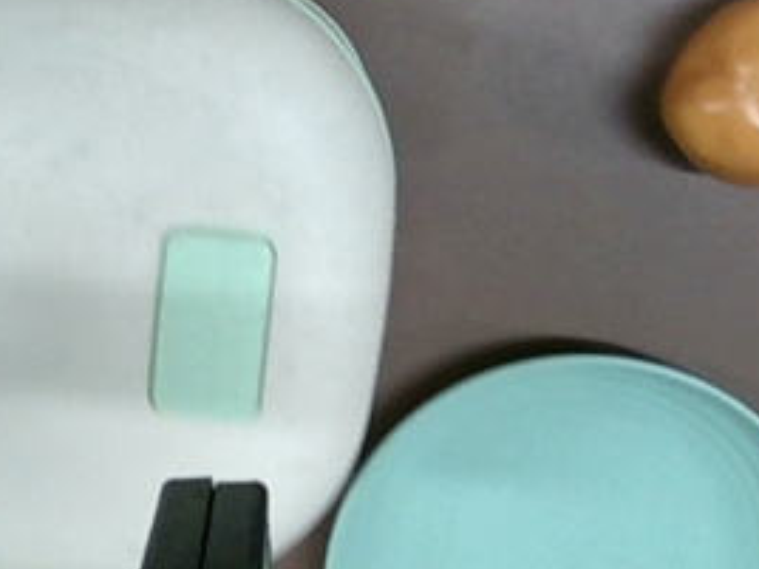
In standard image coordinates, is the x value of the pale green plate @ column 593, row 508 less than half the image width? No
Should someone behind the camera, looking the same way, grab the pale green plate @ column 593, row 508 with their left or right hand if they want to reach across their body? Left
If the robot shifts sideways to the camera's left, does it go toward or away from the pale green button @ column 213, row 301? Toward
